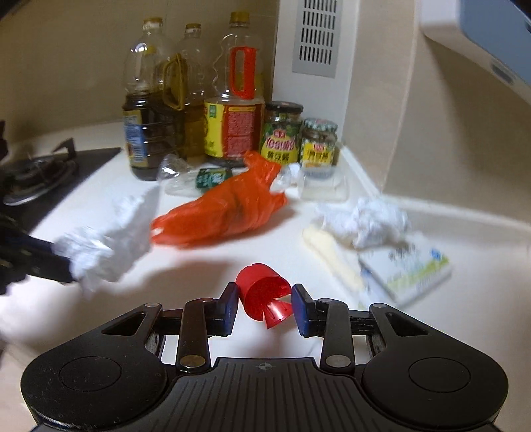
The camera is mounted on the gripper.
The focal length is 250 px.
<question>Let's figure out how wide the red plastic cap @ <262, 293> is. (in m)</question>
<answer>about 0.030 meters</answer>
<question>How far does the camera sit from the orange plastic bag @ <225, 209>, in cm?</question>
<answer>about 25.1 centimeters</answer>
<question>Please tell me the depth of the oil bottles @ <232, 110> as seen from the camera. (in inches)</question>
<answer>about 14.9 inches</answer>
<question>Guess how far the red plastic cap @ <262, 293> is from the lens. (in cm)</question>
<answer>about 13.6 centimeters</answer>
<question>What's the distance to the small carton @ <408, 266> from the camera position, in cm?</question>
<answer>about 22.7 centimeters</answer>
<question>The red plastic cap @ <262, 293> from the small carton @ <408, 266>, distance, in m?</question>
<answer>about 0.180 meters</answer>
